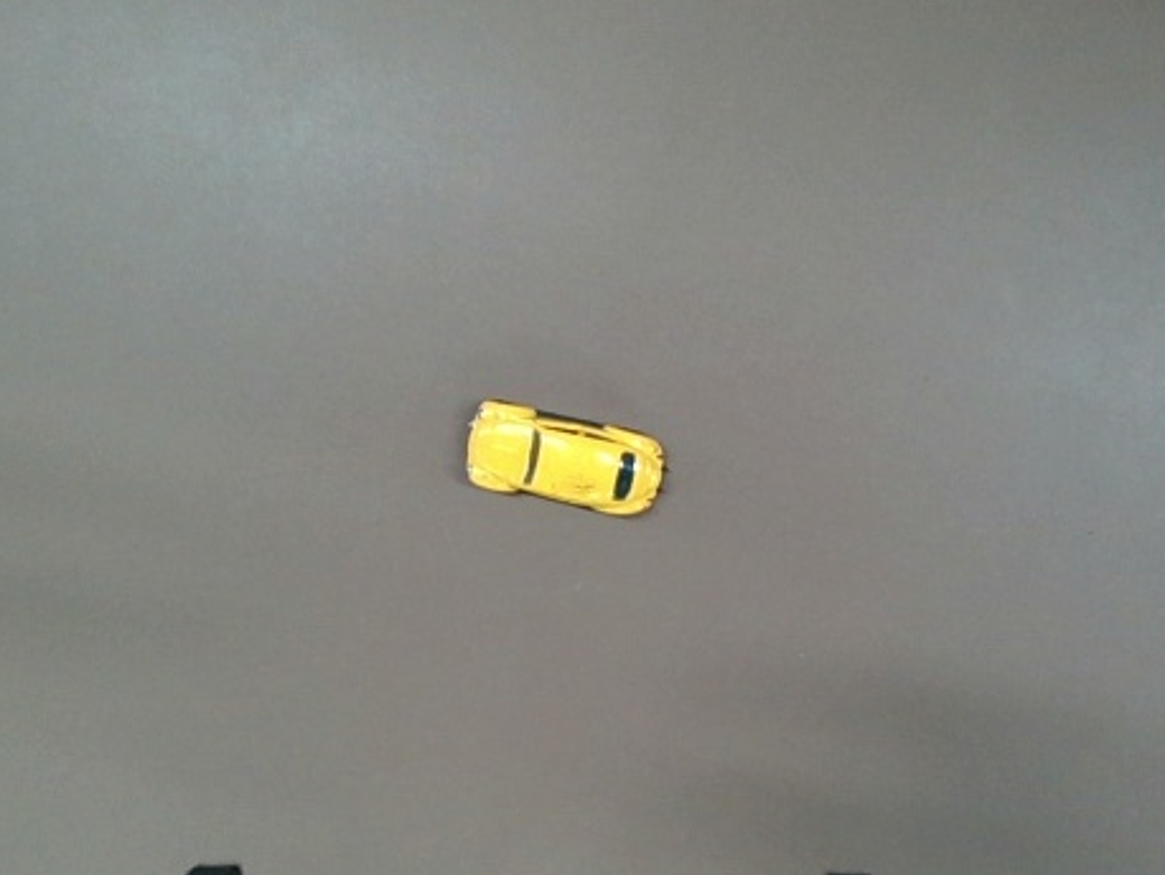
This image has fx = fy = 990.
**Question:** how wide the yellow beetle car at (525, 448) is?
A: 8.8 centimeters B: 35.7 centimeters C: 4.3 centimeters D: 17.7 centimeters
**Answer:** C: 4.3 centimeters

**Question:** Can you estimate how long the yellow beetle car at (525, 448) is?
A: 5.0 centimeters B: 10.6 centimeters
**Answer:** B: 10.6 centimeters

